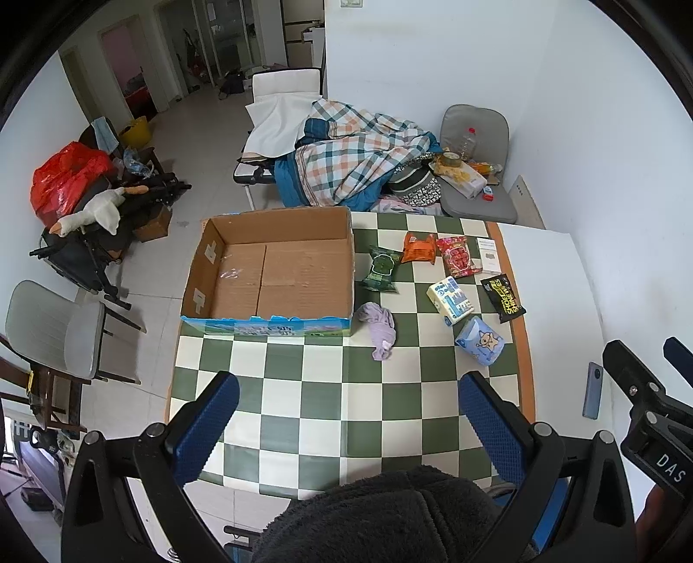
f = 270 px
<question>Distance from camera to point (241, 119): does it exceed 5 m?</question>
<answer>No</answer>
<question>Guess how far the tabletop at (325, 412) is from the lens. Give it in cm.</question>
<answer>47.7 cm</answer>
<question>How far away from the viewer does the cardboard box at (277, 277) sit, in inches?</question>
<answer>23.3 in</answer>
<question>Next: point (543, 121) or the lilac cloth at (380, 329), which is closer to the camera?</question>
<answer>The lilac cloth at (380, 329)</answer>
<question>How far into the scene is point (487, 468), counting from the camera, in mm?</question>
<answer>411 mm</answer>
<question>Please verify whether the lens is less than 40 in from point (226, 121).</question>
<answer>No</answer>
